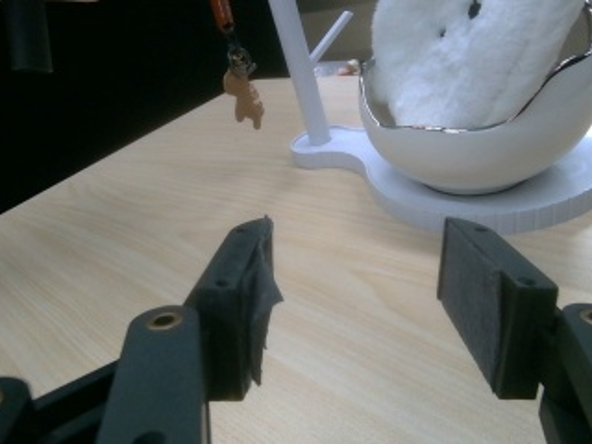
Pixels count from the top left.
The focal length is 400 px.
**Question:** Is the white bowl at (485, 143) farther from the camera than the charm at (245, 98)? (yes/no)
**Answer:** No

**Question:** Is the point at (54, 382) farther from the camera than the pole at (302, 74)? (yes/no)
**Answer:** No

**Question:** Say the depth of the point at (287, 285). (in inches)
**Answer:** 9.6 in

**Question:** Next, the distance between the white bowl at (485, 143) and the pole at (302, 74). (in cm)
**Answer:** 18.5 cm

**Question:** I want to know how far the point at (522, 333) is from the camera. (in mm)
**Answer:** 70 mm

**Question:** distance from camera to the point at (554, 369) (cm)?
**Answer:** 6.7 cm

